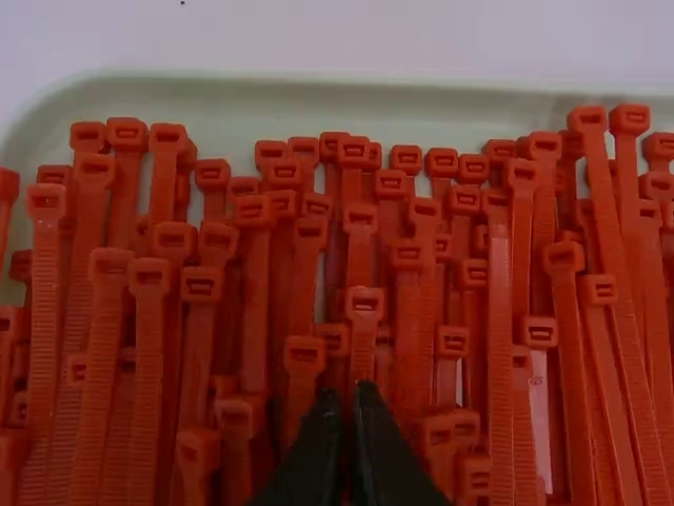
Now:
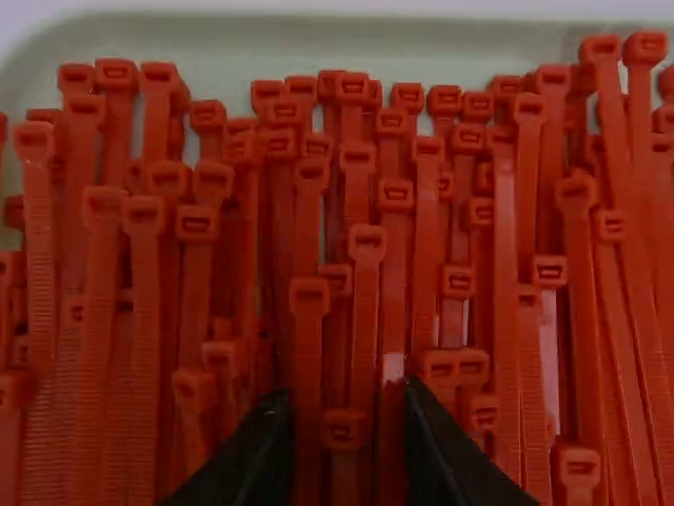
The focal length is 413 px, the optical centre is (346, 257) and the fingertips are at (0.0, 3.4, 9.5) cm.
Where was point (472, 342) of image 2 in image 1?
[466, 403]
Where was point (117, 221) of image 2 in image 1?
[123, 282]
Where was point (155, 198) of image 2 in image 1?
[161, 260]
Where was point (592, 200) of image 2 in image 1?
[578, 265]
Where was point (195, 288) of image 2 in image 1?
[197, 349]
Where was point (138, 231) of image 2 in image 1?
[143, 292]
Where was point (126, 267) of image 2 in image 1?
[131, 326]
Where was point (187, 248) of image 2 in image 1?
[191, 308]
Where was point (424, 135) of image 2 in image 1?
[422, 196]
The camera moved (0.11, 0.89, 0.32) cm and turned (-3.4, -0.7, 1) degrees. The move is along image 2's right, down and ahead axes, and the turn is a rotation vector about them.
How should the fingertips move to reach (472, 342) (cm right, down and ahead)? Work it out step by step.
In image 1: (466, 403)
Lens distortion: small
With the camera's turn undone = (466, 403) rotated by (3.4, 0.7, -1) degrees = (471, 374)
Disparity in y = 374 - 342 = 32 px
Pixels from centre = 374 - 257 = 117 px
Depth = (focal length * move down - pixels from centre * move ahead) / disparity = (413 * 0.89 - 117 * 0.32) / 32 = (367.57 - 37.44) / 32 = 330.13 / 32 = 10.3 cm
Right of the camera = (x - centre x) * depth / focal length = (472 - 346) * 10.3 / 413 = 3.1 cm
Down from the camera = (y - centre y) * depth / focal length = (342 - 257) * 10.3 / 413 = 2.1 cm
From the fingertips = (right, down, depth) - fingertips = (3.1, 2.1, 10.3) - (0.0, 3.4, 9.5) = (3.1, -1.3, 0.8) cm
Would closing now pinch that exact spot? maybe
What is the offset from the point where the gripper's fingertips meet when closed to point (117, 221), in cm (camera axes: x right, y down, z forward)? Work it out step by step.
In image 1: (123, 282)
Lens distortion: small
With the camera's turn undone = (123, 282) rotated by (3.4, 0.7, -1) degrees = (130, 261)
Disparity in y = 261 - 221 = 40 px
Pixels from centre = 261 - 257 = 4 px
Depth = (focal length * move down - pixels from centre * move ahead) / disparity = (413 * 0.89 - 4 * 0.32) / 40 = (367.57 - 1.28) / 40 = 366.29 / 40 = 9.2 cm
Right of the camera = (x - centre x) * depth / focal length = (117 - 346) * 9.2 / 413 = -5.1 cm
Down from the camera = (y - centre y) * depth / focal length = (221 - 257) * 9.2 / 413 = -0.8 cm
From the fingertips = (right, down, depth) - fingertips = (-5.1, -0.8, 9.2) - (0.0, 3.4, 9.5) = (-5.1, -4.2, -0.3) cm
Would closing now pinch that exact spot? no
